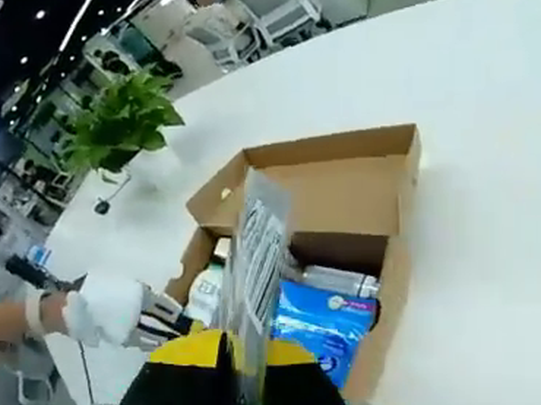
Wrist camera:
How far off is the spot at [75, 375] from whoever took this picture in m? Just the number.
0.53

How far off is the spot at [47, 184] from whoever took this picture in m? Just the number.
4.38

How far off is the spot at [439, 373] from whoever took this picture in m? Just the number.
0.23

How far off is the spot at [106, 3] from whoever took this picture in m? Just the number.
3.98

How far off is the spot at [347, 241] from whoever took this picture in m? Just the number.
0.31

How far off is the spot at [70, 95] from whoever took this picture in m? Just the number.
4.25

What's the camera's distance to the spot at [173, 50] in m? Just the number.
4.88

